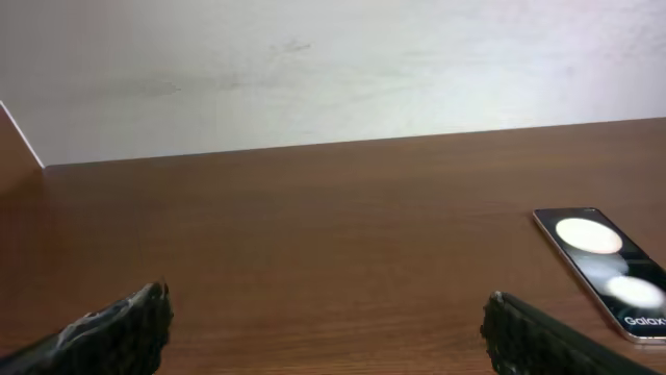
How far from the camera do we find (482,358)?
25.1 cm

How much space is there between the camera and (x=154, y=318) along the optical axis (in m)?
0.088

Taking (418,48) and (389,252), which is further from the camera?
(418,48)

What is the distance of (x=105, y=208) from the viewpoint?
48.6 cm

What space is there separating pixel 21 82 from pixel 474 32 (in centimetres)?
74.6

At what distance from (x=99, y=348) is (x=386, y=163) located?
493 mm

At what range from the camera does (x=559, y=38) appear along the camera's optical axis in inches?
20.98

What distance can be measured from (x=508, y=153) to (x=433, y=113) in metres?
0.142

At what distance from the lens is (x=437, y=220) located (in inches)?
15.79

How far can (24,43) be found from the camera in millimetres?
528

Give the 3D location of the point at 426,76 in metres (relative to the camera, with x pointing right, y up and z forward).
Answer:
(0.154, 0.186, 0.563)

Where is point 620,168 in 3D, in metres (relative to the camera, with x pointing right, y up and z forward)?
(0.400, 0.028, 0.465)

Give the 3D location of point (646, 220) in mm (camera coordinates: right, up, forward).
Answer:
(345, -35, 369)

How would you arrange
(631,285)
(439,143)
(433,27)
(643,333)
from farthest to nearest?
(439,143)
(433,27)
(631,285)
(643,333)

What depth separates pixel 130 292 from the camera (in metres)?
0.340

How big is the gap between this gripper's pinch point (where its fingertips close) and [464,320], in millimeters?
228

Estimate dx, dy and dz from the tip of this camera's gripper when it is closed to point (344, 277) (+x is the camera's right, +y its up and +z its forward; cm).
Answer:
(1.2, -5.5, 24.0)

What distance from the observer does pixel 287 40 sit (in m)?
0.533

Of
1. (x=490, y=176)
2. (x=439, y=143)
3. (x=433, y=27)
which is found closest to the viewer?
(x=490, y=176)

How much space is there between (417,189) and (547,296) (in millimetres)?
208

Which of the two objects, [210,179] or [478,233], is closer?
[478,233]

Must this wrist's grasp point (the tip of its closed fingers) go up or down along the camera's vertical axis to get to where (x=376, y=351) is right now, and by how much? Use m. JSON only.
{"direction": "down", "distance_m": 0.094}

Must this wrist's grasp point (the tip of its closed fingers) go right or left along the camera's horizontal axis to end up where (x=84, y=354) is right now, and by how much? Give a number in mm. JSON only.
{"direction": "left", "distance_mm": 47}

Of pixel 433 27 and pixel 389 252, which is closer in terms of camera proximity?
pixel 389 252

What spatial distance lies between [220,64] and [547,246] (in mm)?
525

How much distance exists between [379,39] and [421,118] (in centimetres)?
15.5

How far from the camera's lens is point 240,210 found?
1.491ft
